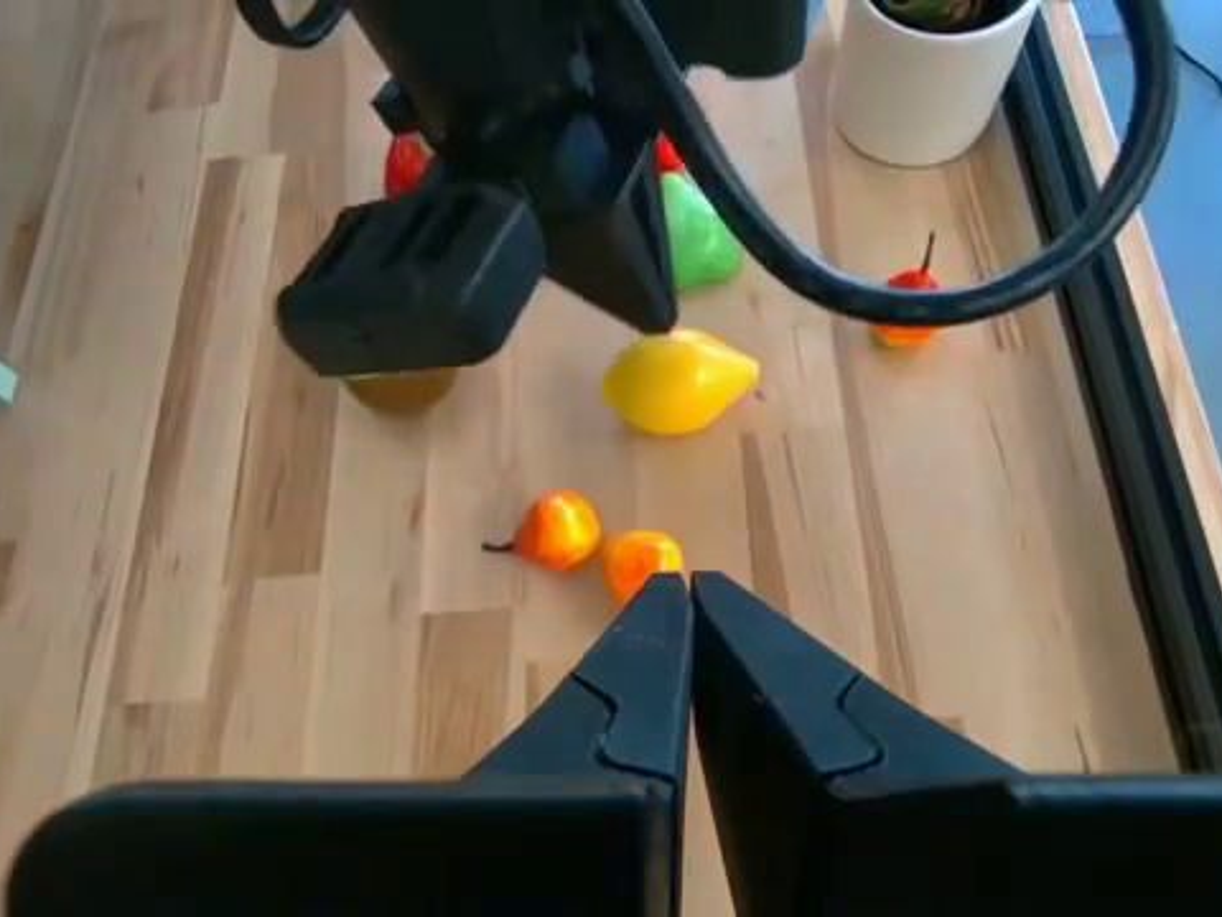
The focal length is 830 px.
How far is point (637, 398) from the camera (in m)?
0.329
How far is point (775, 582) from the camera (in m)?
0.322
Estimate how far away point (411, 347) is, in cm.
16.4
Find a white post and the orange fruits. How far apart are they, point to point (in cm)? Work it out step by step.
White post: at (933, 92), depth ≈ 34.3 cm
Orange fruits: at (556, 531), depth ≈ 31.4 cm
Difference across the image ≈ 23.8 cm
Depth difference = 34.3 - 31.4 = 2.9 cm
Distance = √(difference across the image² + depth difference²) = √(23.8² + 2.9²) = 24.0 cm
